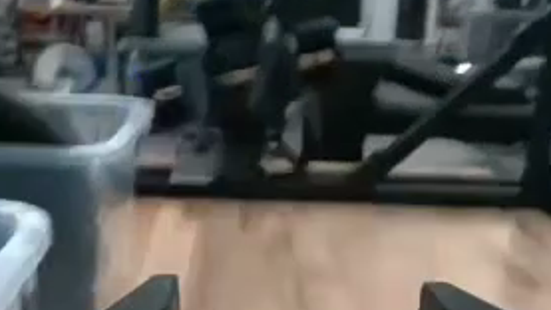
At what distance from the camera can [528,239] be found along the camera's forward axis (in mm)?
713

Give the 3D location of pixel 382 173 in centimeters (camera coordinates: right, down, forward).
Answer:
(13.5, 2.5, 81.9)

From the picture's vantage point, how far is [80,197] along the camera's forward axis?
404 millimetres

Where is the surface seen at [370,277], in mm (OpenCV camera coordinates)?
(88, 115, 599)

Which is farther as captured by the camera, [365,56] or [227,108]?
[365,56]

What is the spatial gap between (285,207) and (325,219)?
5.6 cm

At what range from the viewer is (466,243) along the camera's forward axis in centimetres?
69.1

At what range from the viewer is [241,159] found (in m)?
0.795

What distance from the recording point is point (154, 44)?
1096 mm

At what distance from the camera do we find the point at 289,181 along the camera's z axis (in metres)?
0.796

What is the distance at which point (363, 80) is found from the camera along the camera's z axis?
110.6 cm

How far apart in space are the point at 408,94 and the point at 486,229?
44.4 centimetres

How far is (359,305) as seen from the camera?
0.544 m

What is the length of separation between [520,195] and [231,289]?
1.407 feet

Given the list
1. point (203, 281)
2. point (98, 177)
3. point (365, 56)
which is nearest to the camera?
point (98, 177)

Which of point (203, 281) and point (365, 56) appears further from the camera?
point (365, 56)

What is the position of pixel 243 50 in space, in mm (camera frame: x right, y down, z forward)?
(-31, -100, 631)

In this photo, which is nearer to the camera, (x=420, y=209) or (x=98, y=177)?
(x=98, y=177)

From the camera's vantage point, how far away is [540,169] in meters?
0.806

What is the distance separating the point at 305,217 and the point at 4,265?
53.7cm

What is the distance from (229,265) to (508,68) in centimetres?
44.4

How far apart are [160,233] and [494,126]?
0.503 m

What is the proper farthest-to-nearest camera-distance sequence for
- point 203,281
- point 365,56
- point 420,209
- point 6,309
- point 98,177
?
point 365,56, point 420,209, point 203,281, point 98,177, point 6,309
